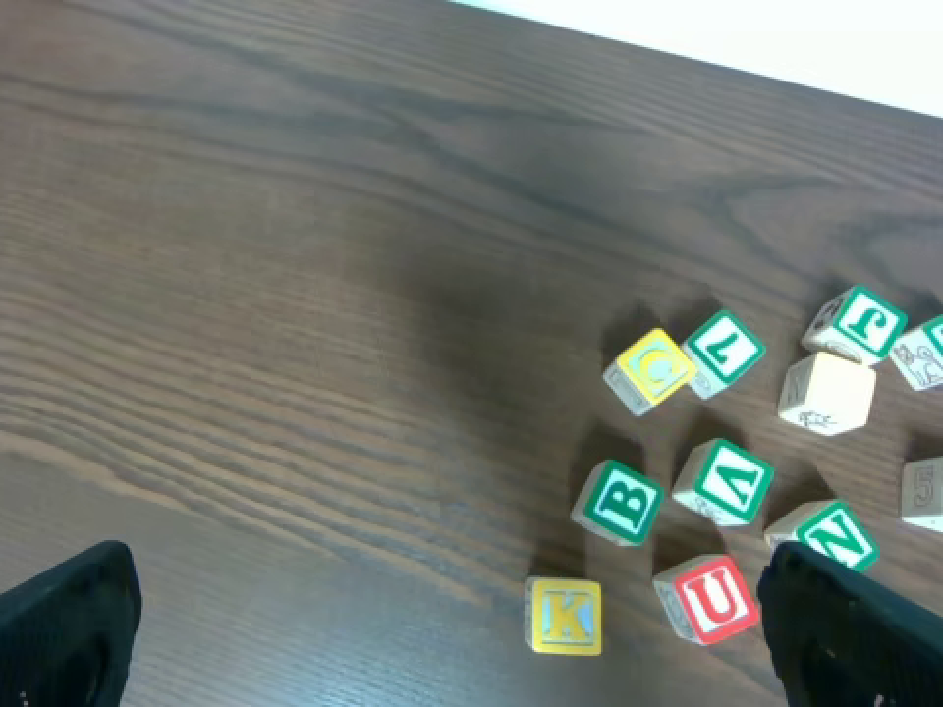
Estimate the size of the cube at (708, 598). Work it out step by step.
True size ≈ 3.8 cm
Opposite edges: (668, 618), (744, 581)
Size in the image = √((744 - 668)² + (618 - 581)²) = 85 px
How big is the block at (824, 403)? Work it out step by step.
True size ≈ 3.8 cm
Opposite edges: (815, 430), (840, 357)
Size in the image = √((840 - 815)² + (430 - 357)²) = 77 px
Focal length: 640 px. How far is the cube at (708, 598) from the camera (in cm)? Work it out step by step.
Distance = focal length × true size / size in the image = 640 × 3.8 / 85 = 28.6 cm
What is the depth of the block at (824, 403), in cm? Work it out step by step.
Distance = focal length × true size / size in the image = 640 × 3.8 / 77 = 31.6 cm
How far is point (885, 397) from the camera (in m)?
0.341
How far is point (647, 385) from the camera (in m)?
0.309
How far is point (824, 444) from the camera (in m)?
0.333
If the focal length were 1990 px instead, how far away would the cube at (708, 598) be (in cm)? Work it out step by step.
Distance = focal length × true size / size in the image = 1990 × 3.8 / 85 = 89.0 cm
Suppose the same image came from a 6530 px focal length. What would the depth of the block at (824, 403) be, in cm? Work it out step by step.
Distance = focal length × true size / size in the image = 6530 × 3.8 / 77 = 322.3 cm
